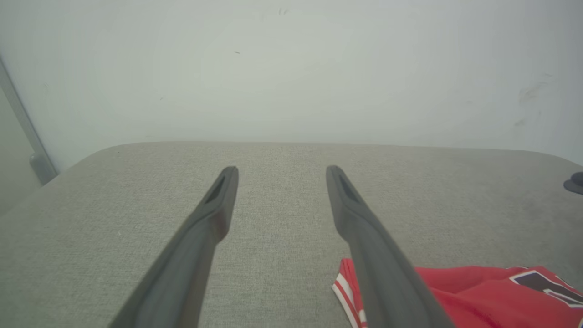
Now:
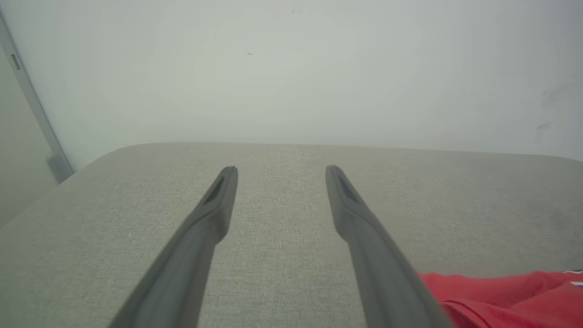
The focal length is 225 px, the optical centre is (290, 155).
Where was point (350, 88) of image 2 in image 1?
[337, 86]
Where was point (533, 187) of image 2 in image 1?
[509, 180]
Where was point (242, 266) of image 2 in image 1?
[232, 260]
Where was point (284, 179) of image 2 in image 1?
[273, 176]
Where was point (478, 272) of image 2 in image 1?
[456, 259]
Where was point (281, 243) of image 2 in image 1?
[270, 237]
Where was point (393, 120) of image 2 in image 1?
[379, 118]
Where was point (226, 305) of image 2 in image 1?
[216, 298]
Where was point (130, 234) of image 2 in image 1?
[119, 232]
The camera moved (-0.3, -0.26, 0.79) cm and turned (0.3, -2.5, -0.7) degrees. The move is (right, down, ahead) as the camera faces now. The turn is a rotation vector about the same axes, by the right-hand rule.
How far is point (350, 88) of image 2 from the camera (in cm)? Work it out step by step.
Same point in image 1: (337, 86)
Lens distortion: small
With the camera's turn undone = (337, 86) rotated by (-0.3, 2.5, 0.7) degrees = (348, 87)
Parallax in x = 348 − 350 = -2 px, too small to triangulate
Depth ≈ 57.7 cm
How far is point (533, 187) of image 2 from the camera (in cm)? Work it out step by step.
Same point in image 1: (509, 180)
Lens distortion: too large to triangulate
Depth ≈ 34.1 cm
